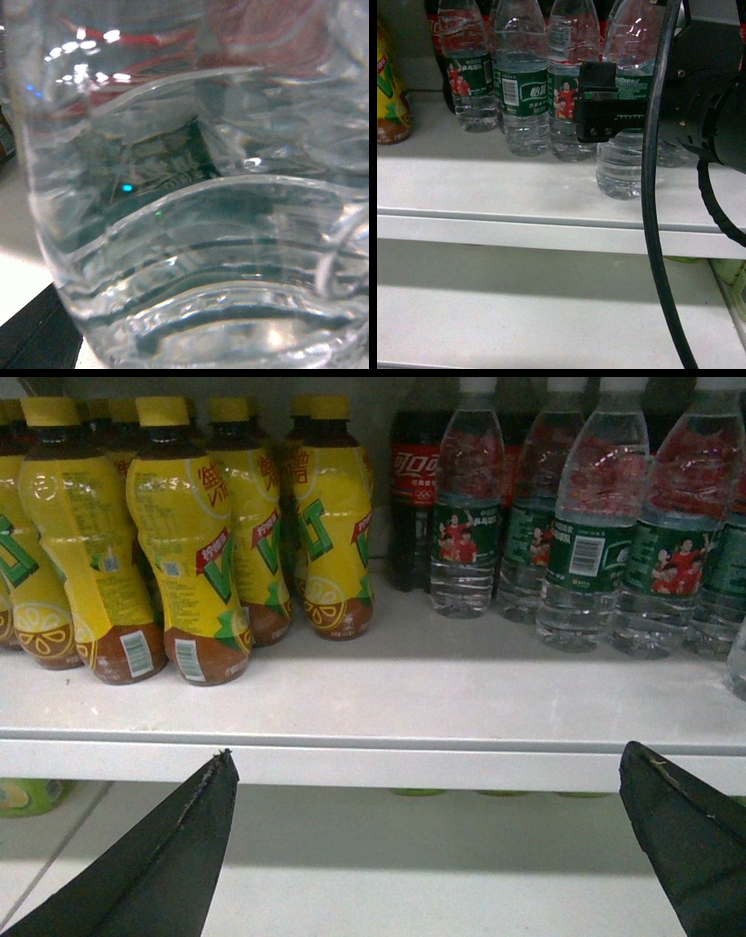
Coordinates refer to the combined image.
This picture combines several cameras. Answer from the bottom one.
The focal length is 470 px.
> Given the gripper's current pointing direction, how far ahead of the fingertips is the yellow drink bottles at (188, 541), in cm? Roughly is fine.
About 24 cm.
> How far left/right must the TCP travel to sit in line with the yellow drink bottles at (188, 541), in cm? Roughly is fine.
For the yellow drink bottles at (188, 541): 14 cm to the left.
